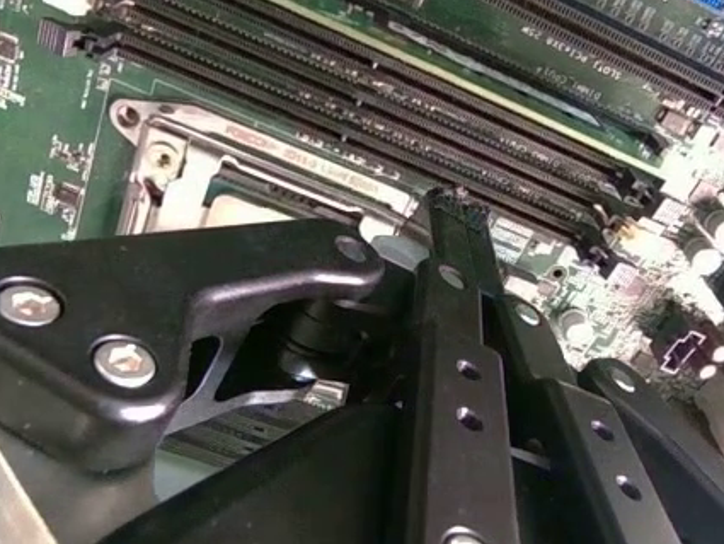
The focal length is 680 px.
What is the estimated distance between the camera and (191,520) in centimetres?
6.3

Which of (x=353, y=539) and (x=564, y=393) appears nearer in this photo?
(x=353, y=539)

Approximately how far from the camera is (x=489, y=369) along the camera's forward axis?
9.5cm

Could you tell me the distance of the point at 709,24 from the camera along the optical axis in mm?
158

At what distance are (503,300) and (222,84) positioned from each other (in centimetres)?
9.3

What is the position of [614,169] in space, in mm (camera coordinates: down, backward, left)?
(-27, -172, -66)

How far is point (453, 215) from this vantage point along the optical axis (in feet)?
0.49

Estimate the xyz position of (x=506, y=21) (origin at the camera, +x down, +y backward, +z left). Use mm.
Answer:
(-60, -161, -35)

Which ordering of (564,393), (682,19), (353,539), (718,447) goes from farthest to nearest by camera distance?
(718,447), (682,19), (564,393), (353,539)

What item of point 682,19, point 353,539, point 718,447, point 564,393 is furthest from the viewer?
point 718,447

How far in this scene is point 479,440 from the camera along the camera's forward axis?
0.08m

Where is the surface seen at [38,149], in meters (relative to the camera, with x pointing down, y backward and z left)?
(-0.033, -0.186, 0.087)

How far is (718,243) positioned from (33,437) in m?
0.17

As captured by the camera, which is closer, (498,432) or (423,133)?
(498,432)

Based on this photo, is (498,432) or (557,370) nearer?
(498,432)

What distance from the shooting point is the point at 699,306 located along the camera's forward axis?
197 mm

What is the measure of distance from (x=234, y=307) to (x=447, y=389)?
0.101ft

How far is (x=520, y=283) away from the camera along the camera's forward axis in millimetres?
189

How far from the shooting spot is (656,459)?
0.10m

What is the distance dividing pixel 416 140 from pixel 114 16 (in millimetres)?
78

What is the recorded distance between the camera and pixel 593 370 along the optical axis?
11.6cm

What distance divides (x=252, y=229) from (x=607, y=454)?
0.200 feet

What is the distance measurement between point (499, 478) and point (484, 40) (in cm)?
12.0
